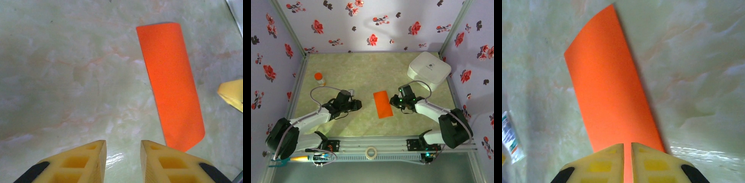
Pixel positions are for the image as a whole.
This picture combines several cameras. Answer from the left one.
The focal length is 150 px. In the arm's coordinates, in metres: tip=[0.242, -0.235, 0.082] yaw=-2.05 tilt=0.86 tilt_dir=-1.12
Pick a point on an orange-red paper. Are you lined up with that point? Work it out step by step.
Orange-red paper: pixel (171, 84)
Where the gripper would land if lowered straight down: (84, 128)
Offset right in the picture ≈ 0.135 m
Offset up in the picture ≈ 0.062 m
Picture right, in the arm's axes = (cos(yaw), sin(yaw)) = (cos(-2.05), sin(-2.05)) = (-0.461, -0.887)
Picture up, in the arm's axes = (-sin(yaw), cos(yaw)) = (0.887, -0.461)
Move = offset right × picture right + offset up × picture up = 0.135 × (-0.461, -0.887) + 0.062 × (0.887, -0.461) = (-0.007, -0.148) m
Goal = tip + move = (0.242, -0.235) + (-0.007, -0.148) = (0.235, -0.383) m
Distance to move = √((-0.007)² + (-0.148)²) = 0.148 m
Lined up (within 0.02 m)? 0.148 ≥ 0.02, so no
